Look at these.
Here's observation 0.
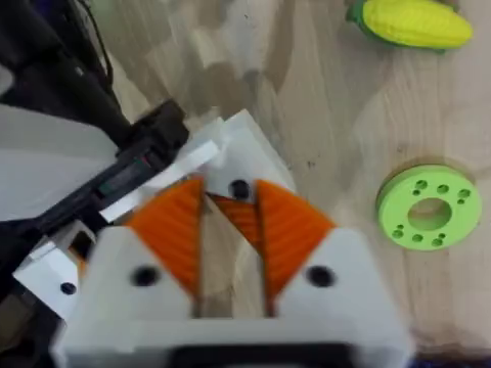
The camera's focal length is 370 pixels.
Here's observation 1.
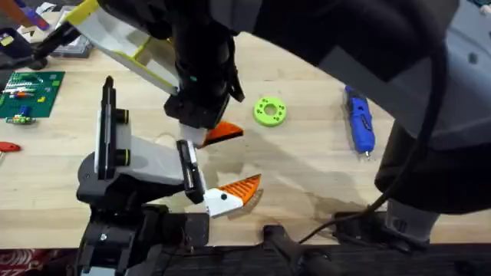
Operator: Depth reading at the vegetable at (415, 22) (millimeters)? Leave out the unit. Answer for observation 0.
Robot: 276
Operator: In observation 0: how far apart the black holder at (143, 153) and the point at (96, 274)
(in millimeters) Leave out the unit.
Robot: 76
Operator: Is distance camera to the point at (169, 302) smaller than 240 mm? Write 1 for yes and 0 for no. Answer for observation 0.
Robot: 1
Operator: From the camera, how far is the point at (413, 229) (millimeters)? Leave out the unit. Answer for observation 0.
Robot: 375
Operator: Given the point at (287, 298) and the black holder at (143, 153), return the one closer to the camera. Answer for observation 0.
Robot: point at (287, 298)
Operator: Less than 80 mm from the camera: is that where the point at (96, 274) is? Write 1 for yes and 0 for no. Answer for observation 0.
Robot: 0
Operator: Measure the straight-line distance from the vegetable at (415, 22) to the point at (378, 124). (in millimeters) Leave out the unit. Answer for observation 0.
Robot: 95
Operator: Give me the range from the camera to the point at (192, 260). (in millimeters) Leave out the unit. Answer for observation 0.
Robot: 123
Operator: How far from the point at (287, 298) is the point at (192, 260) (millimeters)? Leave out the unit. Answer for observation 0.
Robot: 34
